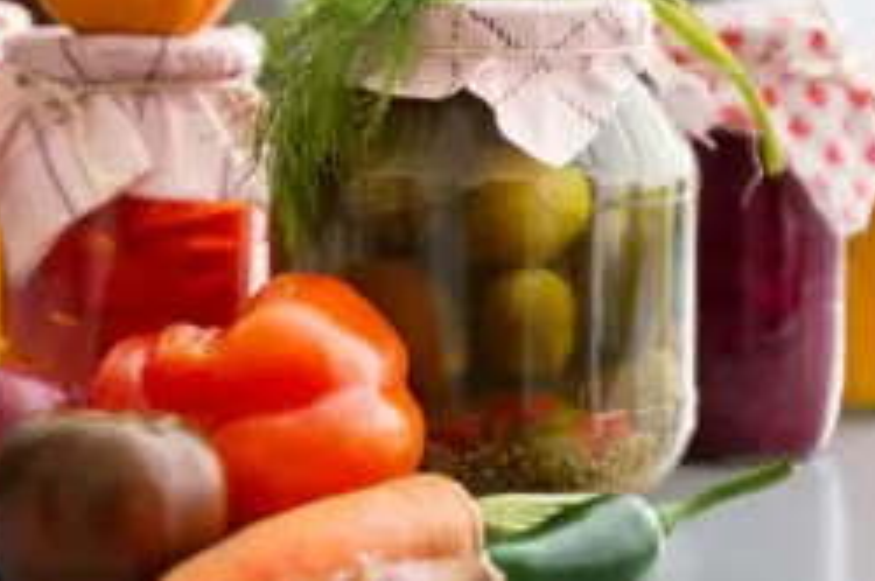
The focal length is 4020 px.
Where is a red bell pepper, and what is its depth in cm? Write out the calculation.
Location: (281, 393)
Edge pixels: (99, 369), (421, 418)
Apparent span = √((421 - 99)² + (418 - 369)²) = 326 px
True span ≈ 9.6 cm
Distance = focal length · true span / apparent span = 4020 · 9.6 / 326 = 118.4 cm
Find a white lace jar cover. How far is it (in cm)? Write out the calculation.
Location: (547, 68)
Edge pixels: (365, 75), (705, 89)
Apparent span = √((705 - 365)² + (89 - 75)²) = 340 px
True span ≈ 10.7 cm
Distance = focal length · true span / apparent span = 4020 · 10.7 / 340 = 126.5 cm
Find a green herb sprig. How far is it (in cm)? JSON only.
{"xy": [386, 40], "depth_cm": 127.3}
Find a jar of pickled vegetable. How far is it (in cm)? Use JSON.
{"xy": [530, 239], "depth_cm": 125.7}
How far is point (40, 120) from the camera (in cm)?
136.9
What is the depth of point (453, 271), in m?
1.26
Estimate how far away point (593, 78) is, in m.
1.27
